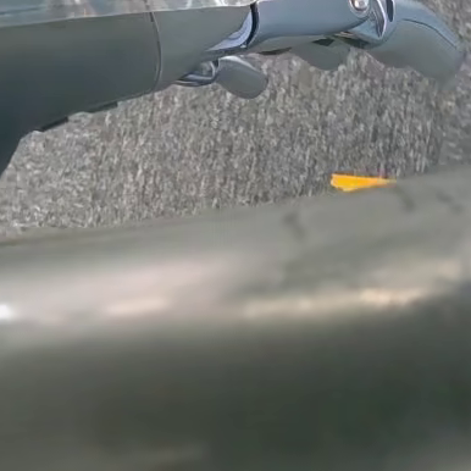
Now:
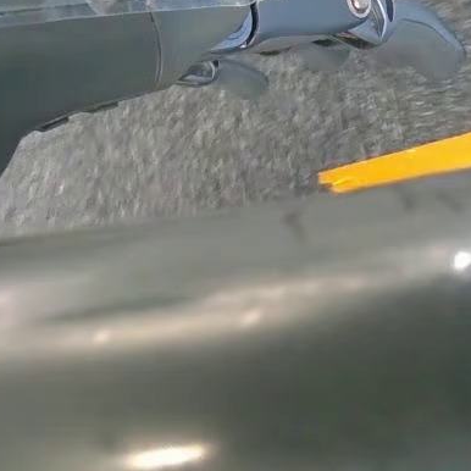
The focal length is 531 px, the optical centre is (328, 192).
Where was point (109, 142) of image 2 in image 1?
[51, 214]
